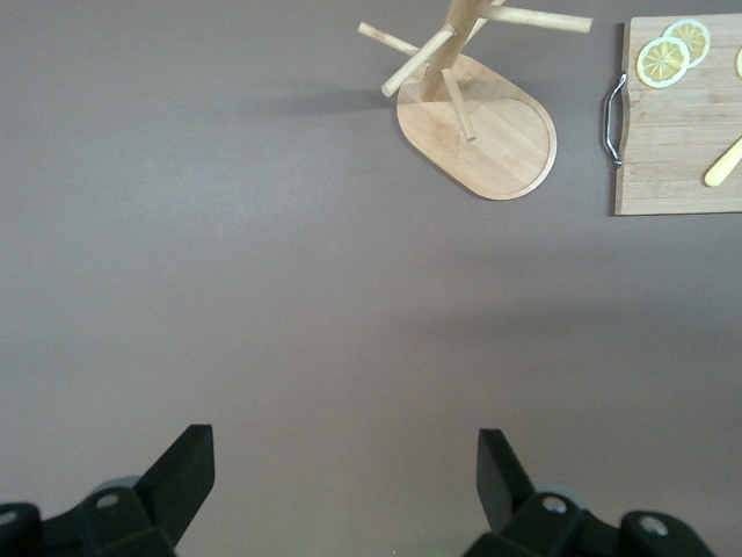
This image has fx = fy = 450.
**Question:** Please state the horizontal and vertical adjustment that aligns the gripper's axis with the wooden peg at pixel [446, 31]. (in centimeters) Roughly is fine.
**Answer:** 7 cm right and 24 cm up

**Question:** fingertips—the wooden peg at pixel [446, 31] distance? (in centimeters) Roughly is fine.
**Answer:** 32 cm

